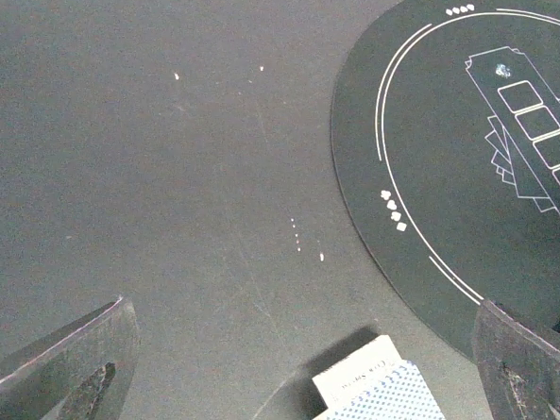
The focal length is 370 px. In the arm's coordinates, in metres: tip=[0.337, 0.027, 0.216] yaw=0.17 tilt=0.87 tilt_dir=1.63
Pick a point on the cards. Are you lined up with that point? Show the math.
Cards: pixel (376, 394)
Spot straight below the gripper: (273, 348)
Gap right in the picture ≈ 0.069 m
Gap up in the picture ≈ -0.030 m
Picture right, in the arm's axes = (cos(yaw), sin(yaw)) = (cos(0.17), sin(0.17)) = (0.986, 0.169)
Picture up, in the arm's axes = (-sin(yaw), cos(yaw)) = (-0.169, 0.986)
Move = gap right · picture right + gap up · picture up = 0.069 · (0.986, 0.169) + (-0.030) · (-0.169, 0.986) = (0.073, -0.018) m
Goal = tip + move = (0.337, 0.027) + (0.073, -0.018) = (0.410, 0.009) m
Distance to move = √(0.073² + (-0.018)²) = 0.075 m
Lined up (within 0.02 m)? 0.075 ≥ 0.02, so no
